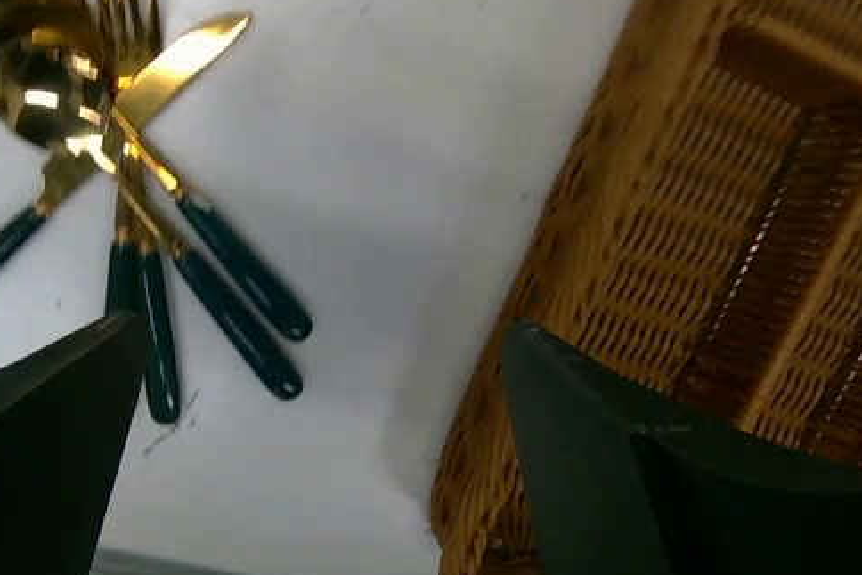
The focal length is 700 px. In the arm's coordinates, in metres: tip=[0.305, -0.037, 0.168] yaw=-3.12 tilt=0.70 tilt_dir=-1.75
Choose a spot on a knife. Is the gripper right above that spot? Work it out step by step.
Knife: pixel (150, 89)
Spot straight below the gripper: (272, 217)
Gap right in the image ≈ -0.049 m
Gap up in the image ≈ 0.053 m
Image right, in the arm's axes = (cos(yaw), sin(yaw)) = (cos(-3.12), sin(-3.12)) = (-1.000, -0.022)
Image up, in the arm's axes = (-sin(yaw), cos(yaw)) = (0.022, -1.000)
Move = gap right × image right + gap up × image up = -0.049 × (-1.000, -0.022) + 0.053 × (0.022, -1.000) = (0.050, -0.052) m
New position = tip + move = (0.305, -0.037) + (0.050, -0.052) = (0.355, -0.089) m
Distance to move = √(0.050² + (-0.052)²) = 0.072 m
Lined up (within 0.02 m)? 0.072 ≥ 0.02, so no
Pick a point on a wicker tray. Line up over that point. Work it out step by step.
Wicker tray: pixel (723, 250)
Spot straight below the gripper: (272, 217)
Gap right in the image ≈ 0.211 m
Gap up in the image ≈ -0.018 m
Image right, in the arm's axes = (cos(yaw), sin(yaw)) = (cos(-3.12), sin(-3.12)) = (-1.000, -0.022)
Image up, in the arm's axes = (-sin(yaw), cos(yaw)) = (0.022, -1.000)
Move = gap right × image right + gap up × image up = 0.211 × (-1.000, -0.022) + (-0.018) × (0.022, -1.000) = (-0.211, 0.013) m
New position = tip + move = (0.305, -0.037) + (-0.211, 0.013) = (0.094, -0.024) m
Distance to move = √((-0.211)² + 0.013²) = 0.211 m
Lined up before the move (within 0.02 m)? 0.211 ≥ 0.02, so no
